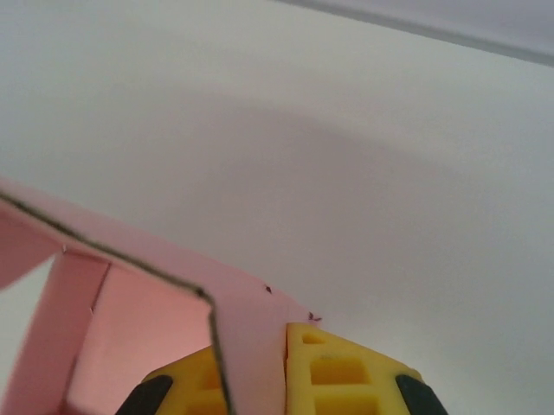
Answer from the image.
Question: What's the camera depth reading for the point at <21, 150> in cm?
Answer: 32.1cm

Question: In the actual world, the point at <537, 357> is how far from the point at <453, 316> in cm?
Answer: 5.1cm

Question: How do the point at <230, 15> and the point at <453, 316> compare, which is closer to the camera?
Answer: the point at <453, 316>

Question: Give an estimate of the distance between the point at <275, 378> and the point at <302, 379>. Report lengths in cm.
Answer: 0.5cm

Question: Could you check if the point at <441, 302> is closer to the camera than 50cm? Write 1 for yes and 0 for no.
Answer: 1

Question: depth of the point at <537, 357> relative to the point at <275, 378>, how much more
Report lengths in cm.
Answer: 14.3cm

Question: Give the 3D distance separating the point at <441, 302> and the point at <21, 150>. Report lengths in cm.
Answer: 38.8cm

